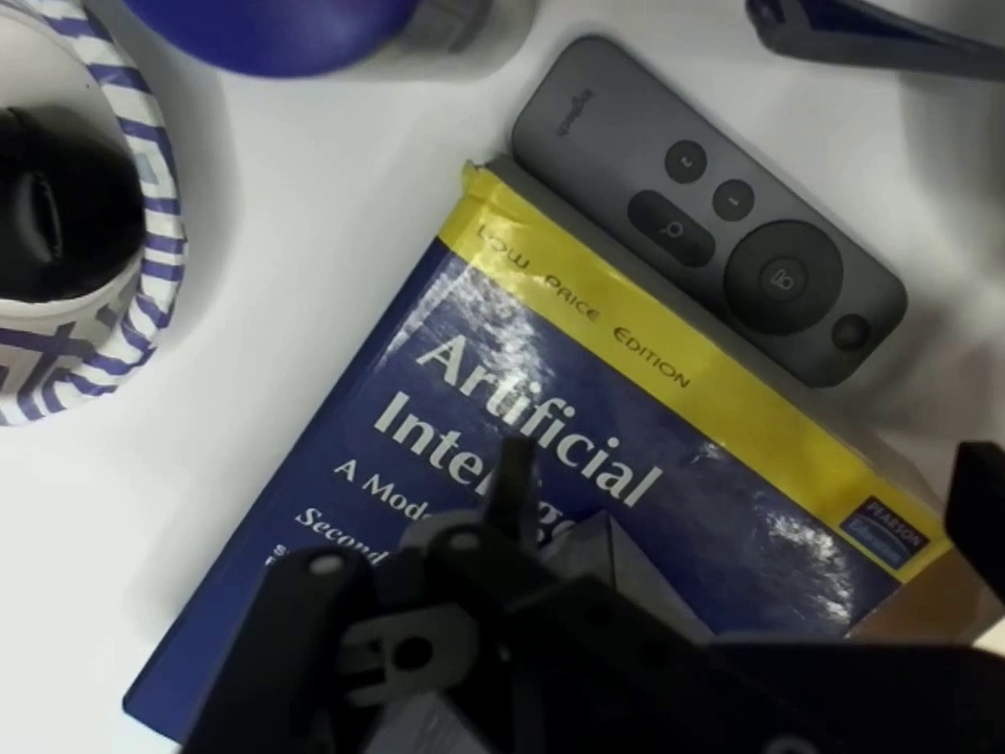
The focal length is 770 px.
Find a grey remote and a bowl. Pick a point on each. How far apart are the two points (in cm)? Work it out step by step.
Grey remote: at (617, 145), depth: about 23.8 cm
Bowl: at (21, 359), depth: about 25.4 cm
Offset in the image plane: about 20.7 cm
Depth offset = 25.4 - 23.8 = 1.6 cm
Straight-line distance = sqrt(offset in the image plane^2 + depth offset^2) = sqrt(20.7^2 + 1.6^2) = 20.8 cm
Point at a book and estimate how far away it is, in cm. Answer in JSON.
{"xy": [523, 344], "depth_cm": 22.4}
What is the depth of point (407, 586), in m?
0.112
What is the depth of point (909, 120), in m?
0.238
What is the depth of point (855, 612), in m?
0.253
